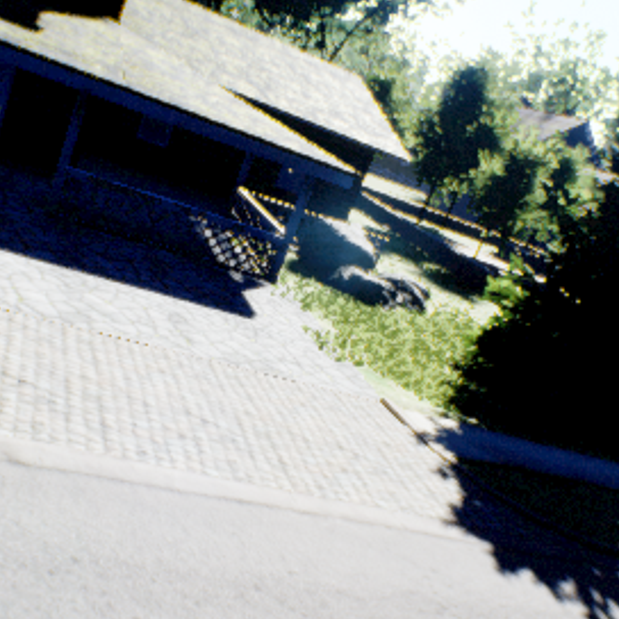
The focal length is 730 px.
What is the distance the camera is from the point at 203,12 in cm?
2768

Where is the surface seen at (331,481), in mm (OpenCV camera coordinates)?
(228, 2024, 8506)

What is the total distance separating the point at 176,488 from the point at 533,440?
783 cm

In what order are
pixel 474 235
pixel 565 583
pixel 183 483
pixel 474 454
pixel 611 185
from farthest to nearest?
pixel 474 235
pixel 611 185
pixel 474 454
pixel 565 583
pixel 183 483

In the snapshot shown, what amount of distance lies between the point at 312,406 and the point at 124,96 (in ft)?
23.3

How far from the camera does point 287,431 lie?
30.3 ft

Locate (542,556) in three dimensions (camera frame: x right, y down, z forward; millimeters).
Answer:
(2803, 3011, 8933)

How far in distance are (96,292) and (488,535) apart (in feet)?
22.4

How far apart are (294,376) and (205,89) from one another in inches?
300

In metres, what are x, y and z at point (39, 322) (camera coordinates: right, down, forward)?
(-3.62, 0.18, 9.51)

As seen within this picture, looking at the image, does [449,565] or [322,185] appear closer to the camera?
[449,565]

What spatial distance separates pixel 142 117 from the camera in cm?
2340

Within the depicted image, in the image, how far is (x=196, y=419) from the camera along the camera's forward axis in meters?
8.51

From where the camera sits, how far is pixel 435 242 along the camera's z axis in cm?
3206

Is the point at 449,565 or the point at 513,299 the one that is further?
the point at 513,299

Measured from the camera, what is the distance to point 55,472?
650 cm

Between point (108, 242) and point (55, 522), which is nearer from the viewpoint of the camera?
point (55, 522)

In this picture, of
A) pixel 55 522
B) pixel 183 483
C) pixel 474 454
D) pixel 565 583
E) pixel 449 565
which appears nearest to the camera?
pixel 55 522

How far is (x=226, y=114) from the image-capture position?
14.9 meters

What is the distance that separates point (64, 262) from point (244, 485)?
250 inches

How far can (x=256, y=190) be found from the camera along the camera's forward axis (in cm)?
2548

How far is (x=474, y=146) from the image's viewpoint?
3375 cm

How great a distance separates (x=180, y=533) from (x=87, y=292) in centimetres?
588
